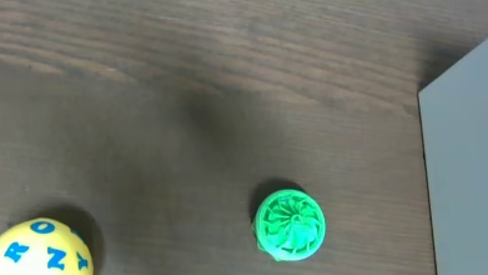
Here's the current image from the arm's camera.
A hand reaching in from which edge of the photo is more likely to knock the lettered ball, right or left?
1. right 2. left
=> 2.
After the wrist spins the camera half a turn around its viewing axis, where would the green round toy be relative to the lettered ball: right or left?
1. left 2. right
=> 1.
